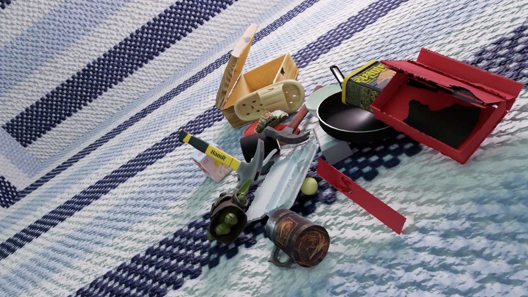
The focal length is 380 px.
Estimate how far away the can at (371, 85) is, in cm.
87.2
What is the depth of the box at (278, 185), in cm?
90.4
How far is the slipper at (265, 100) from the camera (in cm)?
122.6
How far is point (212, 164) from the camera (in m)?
1.132
